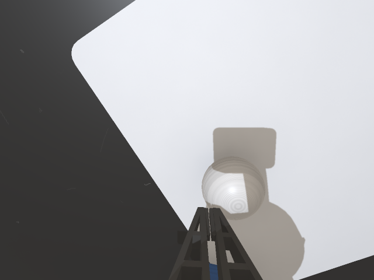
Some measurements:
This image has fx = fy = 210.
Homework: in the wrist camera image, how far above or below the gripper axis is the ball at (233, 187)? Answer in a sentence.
You need 12 mm up.
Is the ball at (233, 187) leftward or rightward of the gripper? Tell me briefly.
From what I can see, right.
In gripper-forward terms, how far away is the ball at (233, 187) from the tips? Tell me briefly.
5 mm.
